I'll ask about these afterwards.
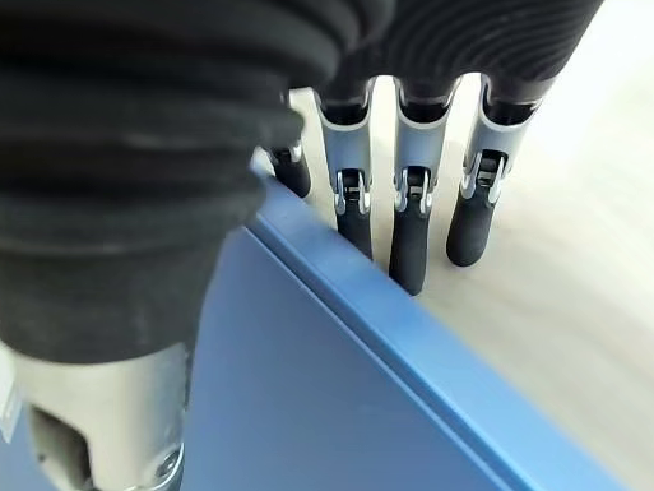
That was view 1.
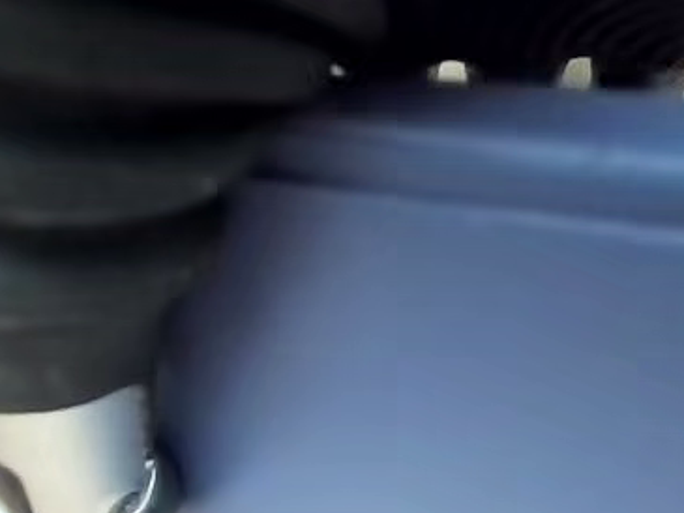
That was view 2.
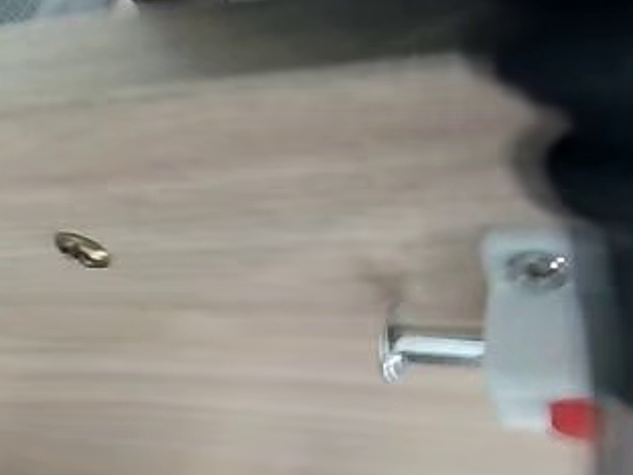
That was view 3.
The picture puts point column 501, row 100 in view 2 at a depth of 2.8 inches.
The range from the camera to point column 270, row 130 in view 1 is 2.4 inches.
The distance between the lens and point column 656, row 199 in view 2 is 2.2 inches.
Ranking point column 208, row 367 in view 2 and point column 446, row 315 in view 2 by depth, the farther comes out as point column 208, row 367 in view 2.
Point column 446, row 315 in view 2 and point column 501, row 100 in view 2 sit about 1.0 inches from each other.
